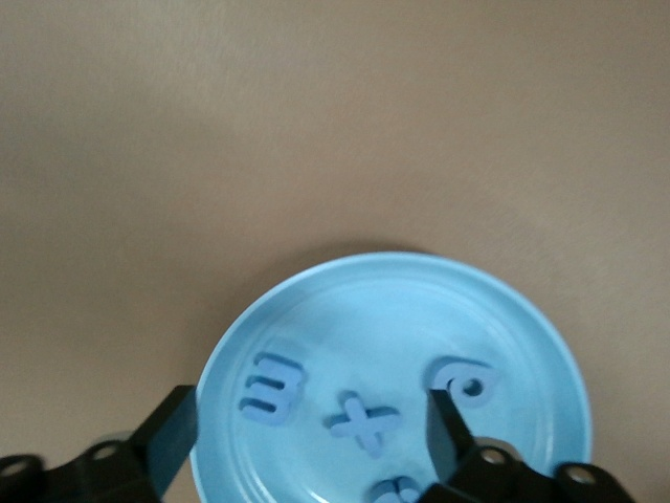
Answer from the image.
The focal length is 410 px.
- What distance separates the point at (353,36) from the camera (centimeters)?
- 19.8 cm
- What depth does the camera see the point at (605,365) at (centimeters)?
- 21.9 cm
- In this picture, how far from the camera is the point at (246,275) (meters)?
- 0.216 m
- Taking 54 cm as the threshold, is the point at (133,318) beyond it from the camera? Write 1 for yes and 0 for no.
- 0
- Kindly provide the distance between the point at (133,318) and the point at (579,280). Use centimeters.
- 24.0 cm
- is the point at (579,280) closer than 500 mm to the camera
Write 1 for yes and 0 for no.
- 1
